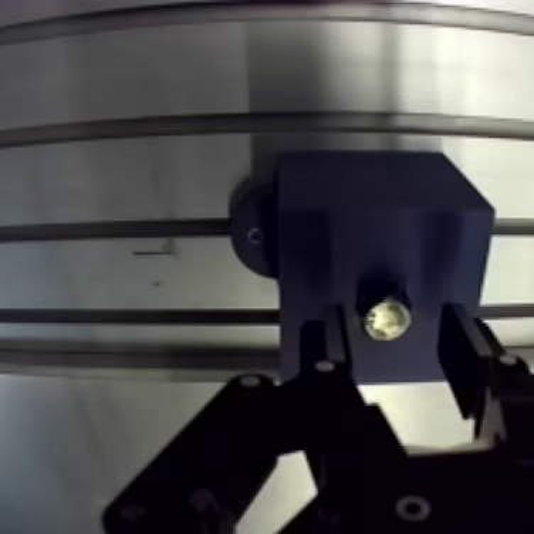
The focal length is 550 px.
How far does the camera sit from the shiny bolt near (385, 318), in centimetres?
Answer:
~18.0 cm
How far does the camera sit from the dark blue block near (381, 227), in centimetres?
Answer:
~17.5 cm
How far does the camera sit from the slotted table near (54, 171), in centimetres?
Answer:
~23.7 cm
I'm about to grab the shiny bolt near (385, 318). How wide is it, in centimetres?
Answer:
~1.6 cm
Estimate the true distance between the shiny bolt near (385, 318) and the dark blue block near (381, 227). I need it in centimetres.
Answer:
~3.0 cm
